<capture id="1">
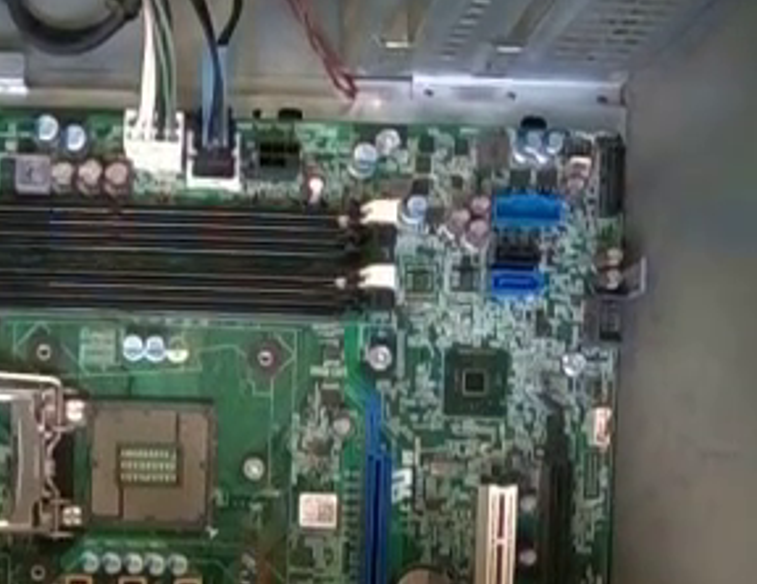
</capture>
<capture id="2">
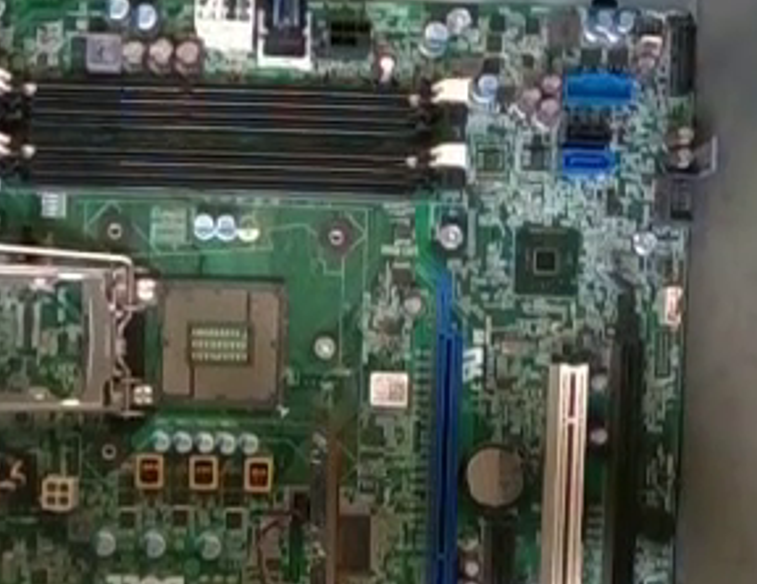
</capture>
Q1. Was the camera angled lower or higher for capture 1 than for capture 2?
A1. higher

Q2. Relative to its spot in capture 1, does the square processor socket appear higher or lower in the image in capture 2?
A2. higher

